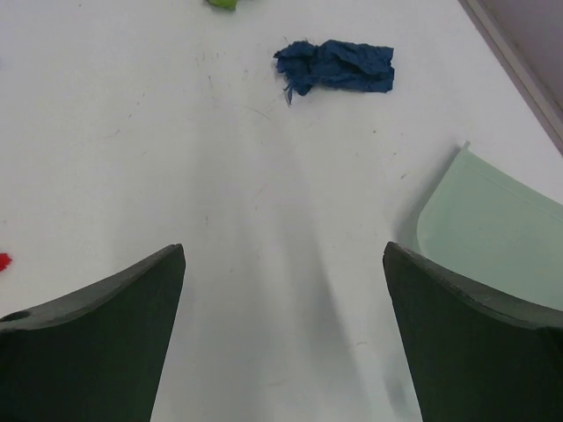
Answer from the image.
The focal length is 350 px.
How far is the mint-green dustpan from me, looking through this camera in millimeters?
~259 mm.

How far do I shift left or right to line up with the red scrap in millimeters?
214 mm to the left.

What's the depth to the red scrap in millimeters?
~261 mm.

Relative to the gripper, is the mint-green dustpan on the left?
No.

